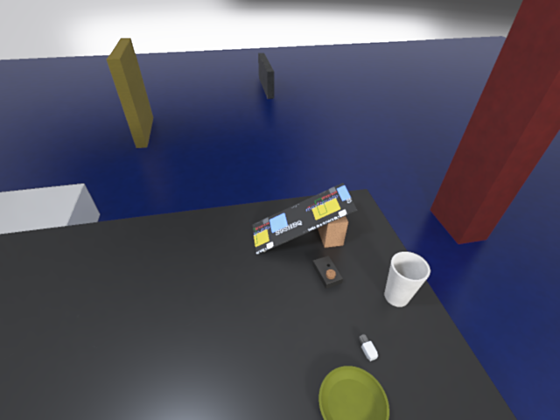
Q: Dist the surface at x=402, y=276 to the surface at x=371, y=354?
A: 0.142 m
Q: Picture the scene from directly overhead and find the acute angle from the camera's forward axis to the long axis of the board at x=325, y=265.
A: 21 degrees
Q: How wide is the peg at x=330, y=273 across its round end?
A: 0.019 m
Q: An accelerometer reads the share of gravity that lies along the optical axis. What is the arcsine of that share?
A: 42 degrees
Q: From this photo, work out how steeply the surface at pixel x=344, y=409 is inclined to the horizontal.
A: 0 degrees
